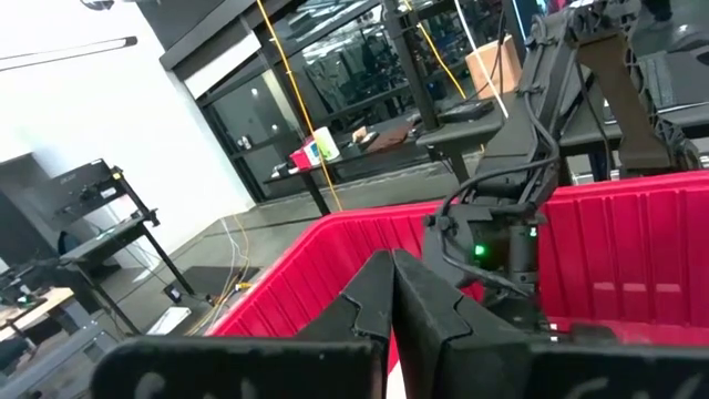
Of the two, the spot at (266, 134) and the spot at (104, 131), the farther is the spot at (266, 134).
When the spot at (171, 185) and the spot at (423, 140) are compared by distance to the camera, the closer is the spot at (423, 140).
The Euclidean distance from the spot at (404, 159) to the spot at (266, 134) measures 6.1 ft.
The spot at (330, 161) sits 8.1 ft from the camera.
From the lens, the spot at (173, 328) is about 8.8 ft away.
